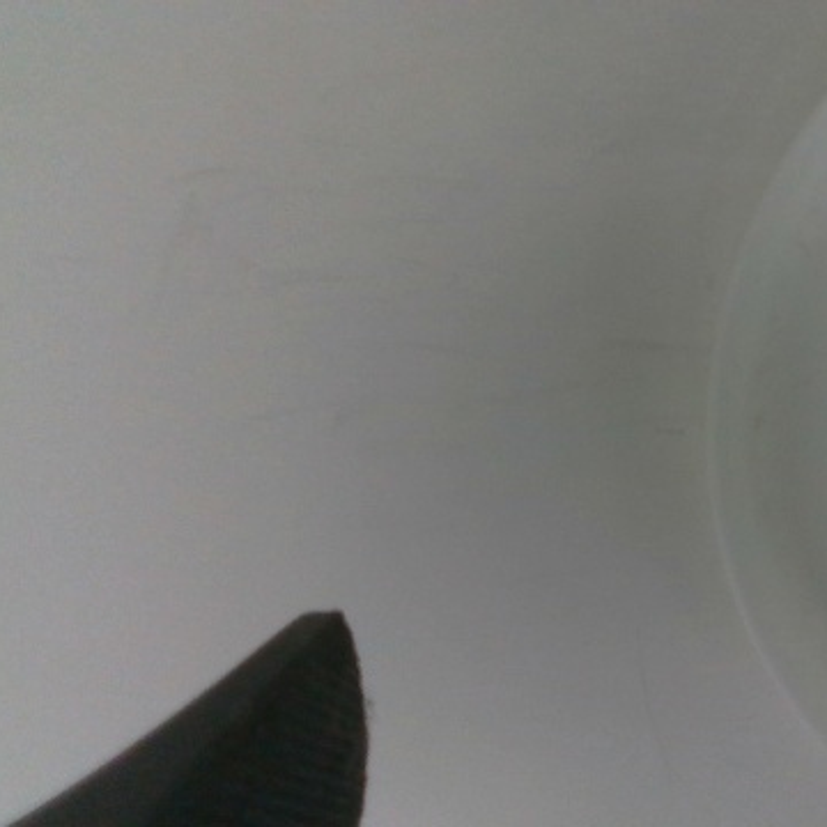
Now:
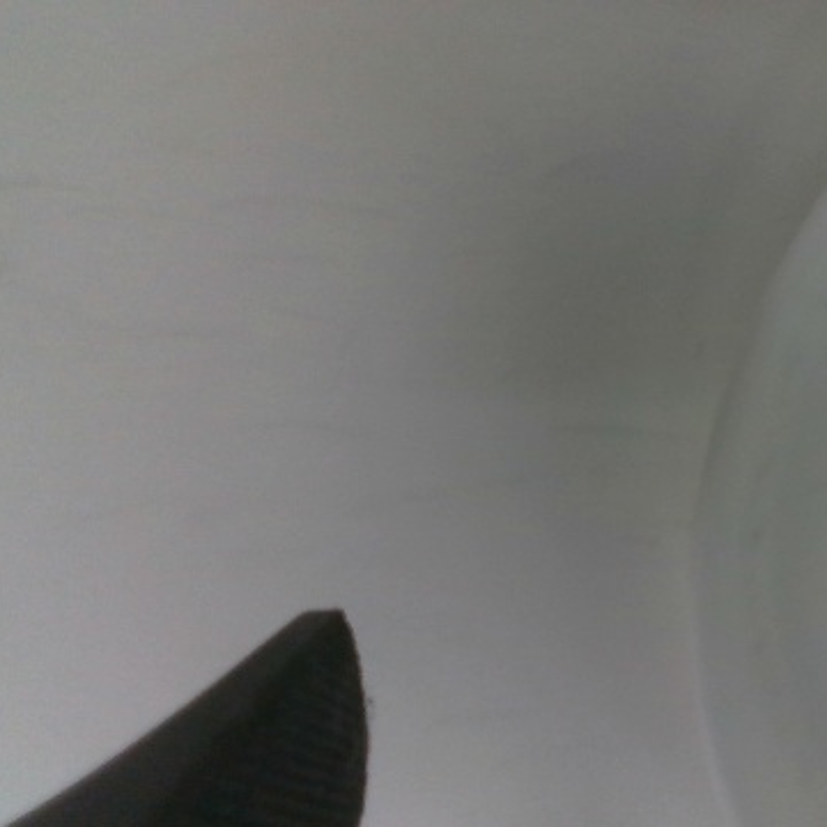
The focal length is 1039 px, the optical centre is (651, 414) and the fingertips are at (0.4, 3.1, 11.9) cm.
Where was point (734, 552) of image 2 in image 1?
[741, 434]
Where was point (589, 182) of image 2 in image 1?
[626, 161]
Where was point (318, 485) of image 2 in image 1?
[429, 393]
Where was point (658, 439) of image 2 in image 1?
[680, 352]
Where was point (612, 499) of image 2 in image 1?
[647, 399]
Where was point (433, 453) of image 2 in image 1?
[514, 367]
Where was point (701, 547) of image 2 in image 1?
[716, 435]
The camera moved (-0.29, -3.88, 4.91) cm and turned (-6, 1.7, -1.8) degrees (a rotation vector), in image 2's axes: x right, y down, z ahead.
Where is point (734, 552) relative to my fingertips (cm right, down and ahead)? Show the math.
In image 1: (741, 434)
Lens distortion: small
With the camera's turn undone = (741, 434) rotated by (6, -1.7, 1.8) degrees = (711, 327)
Disparity in y = 327 − 552 = -225 px
Pixels from centre = 327 − 414 = -87 px
Depth = (focal length × move down − pixels from centre × move ahead) ÷ disparity = (1039 × (-3.88) − (-87) × 4.91) ÷ (-225) = (-4031.32 − (-427.17)) ÷ (-225) = -3604.15 ÷ (-225) = 16.0 cm
Right of the camera = (x − centre x) × depth ÷ focal length = (734 − 651) × 16.0 ÷ 1039 = 1.3 cm
Down from the camera = (y − centre y) × depth ÷ focal length = (552 − 414) × 16.0 ÷ 1039 = 2.1 cm
From the fingertips = (right, down, depth) − fingertips = (1.3, 2.1, 16.0) − (0.4, 3.1, 11.9) = (0.9, -1.0, 4.1) cm
Would closing now pinch that exact spot? no
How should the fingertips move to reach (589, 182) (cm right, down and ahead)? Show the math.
In image 1: (626, 161)
Lens distortion: small
With the camera's turn undone = (626, 161) rotated by (6, -1.7, 1.8) degrees = (604, 41)
Disparity in y = 41 − 182 = -141 px
Pixels from centre = 41 − 414 = -373 px
Depth = (focal length × move down − pixels from centre × move ahead) ÷ disparity = (1039 × (-3.88) − (-373) × 4.91) ÷ (-141) = (-4031.32 − (-1831.43)) ÷ (-141) = -2199.89 ÷ (-141) = 15.6 cm
Right of the camera = (x − centre x) × depth ÷ focal length = (589 − 651) × 15.6 ÷ 1039 = -0.9 cm
Down from the camera = (y − centre y) × depth ÷ focal length = (182 − 414) × 15.6 ÷ 1039 = -3.5 cm
From the fingertips = (right, down, depth) − fingertips = (-0.9, -3.5, 15.6) − (0.4, 3.1, 11.9) = (-1.3, -6.6, 3.7) cm
Would closing now pinch that exact spot? no
